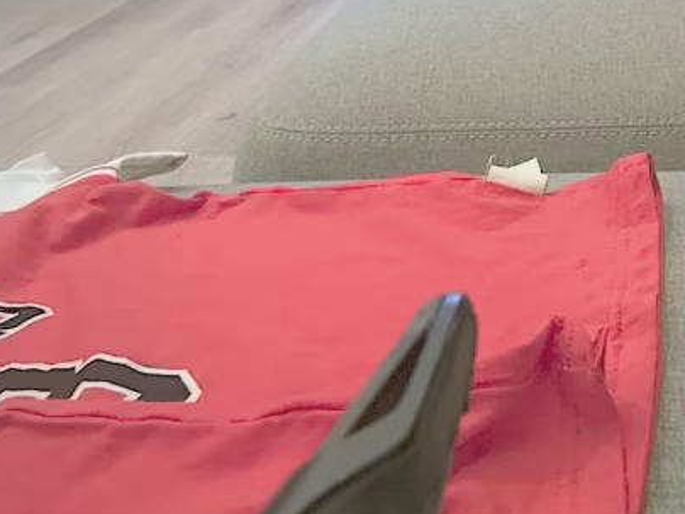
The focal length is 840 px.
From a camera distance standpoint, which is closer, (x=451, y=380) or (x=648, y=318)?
(x=451, y=380)

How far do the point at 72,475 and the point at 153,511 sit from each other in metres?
0.030

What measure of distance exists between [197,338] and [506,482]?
13.8 centimetres

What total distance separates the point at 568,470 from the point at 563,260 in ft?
0.385

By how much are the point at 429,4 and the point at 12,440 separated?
20.08 inches

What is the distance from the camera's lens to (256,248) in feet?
1.195

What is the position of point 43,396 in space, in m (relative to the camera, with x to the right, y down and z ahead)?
(-0.086, 0.042, 0.297)

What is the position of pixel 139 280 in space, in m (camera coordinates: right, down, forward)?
(-0.072, 0.009, 0.356)

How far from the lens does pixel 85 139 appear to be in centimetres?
154.8

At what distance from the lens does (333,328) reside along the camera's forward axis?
29.9 centimetres

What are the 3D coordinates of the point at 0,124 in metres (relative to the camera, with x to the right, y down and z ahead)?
(-0.554, -0.227, 1.680)

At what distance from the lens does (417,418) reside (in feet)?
0.282

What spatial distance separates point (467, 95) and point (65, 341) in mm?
321

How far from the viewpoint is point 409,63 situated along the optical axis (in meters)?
0.602

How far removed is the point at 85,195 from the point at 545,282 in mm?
216

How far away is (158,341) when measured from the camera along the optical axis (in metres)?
0.314

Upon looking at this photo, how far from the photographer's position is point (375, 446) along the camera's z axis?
8.3cm

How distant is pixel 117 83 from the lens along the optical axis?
176.2cm

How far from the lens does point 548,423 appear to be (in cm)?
21.9
